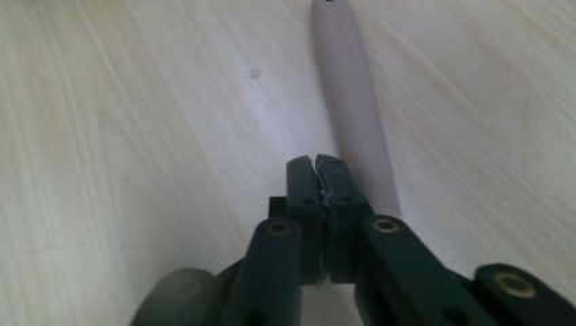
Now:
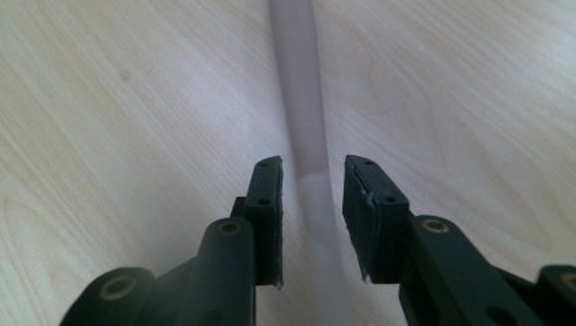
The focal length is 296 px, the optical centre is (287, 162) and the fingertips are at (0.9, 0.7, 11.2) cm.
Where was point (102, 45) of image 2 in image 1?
[235, 40]
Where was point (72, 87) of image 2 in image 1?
[201, 76]
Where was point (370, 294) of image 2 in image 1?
out of view
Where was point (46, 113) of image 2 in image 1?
[174, 98]
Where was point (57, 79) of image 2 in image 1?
[189, 67]
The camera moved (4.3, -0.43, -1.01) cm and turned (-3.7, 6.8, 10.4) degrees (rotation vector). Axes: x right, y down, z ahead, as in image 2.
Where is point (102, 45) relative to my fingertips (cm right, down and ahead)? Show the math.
In image 1: (235, 40)
Lens distortion: small
With the camera's turn undone = (235, 40) rotated by (3.7, -6.8, -10.4) degrees = (171, 28)
Parallax in x = 171 - 102 = 69 px
Pixels from centre = 171 - 287 = -116 px
Depth = (focal length × move right - pixels from centre × move ahead) / parallax = (296 × 4.3 - (-116) × (-1.01)) / 69 = (1272.8 - 117.16) / 69 = 1155.64 / 69 = 16.7 cm
Right of the camera = (x - centre x) × depth / focal length = (102 - 287) × 16.7 / 296 = -10.4 cm
Down from the camera = (y - centre y) × depth / focal length = (45 - 162) × 16.7 / 296 = -6.6 cm
From the fingertips = (right, down, depth) - fingertips = (-10.4, -6.6, 16.7) - (0.9, 0.7, 11.2) = (-11.3, -7.3, 5.5) cm
Would the fingertips close on that exact spot? no
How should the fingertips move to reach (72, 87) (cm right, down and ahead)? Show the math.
In image 1: (201, 76)
Lens distortion: small
With the camera's turn undone = (201, 76) rotated by (3.7, -6.8, -10.4) degrees = (142, 72)
Parallax in x = 142 - 72 = 70 px
Pixels from centre = 142 - 287 = -145 px
Depth = (focal length × move right - pixels from centre × move ahead) / parallax = (296 × 4.3 - (-145) × (-1.01)) / 70 = (1272.8 - 146.45) / 70 = 1126.35 / 70 = 16.1 cm
Right of the camera = (x - centre x) × depth / focal length = (72 - 287) × 16.1 / 296 = -11.7 cm
Down from the camera = (y - centre y) × depth / focal length = (87 - 162) × 16.1 / 296 = -4.1 cm
From the fingertips = (right, down, depth) - fingertips = (-11.7, -4.1, 16.1) - (0.9, 0.7, 11.2) = (-12.6, -4.8, 4.9) cm
Would the fingertips close on that exact spot? no
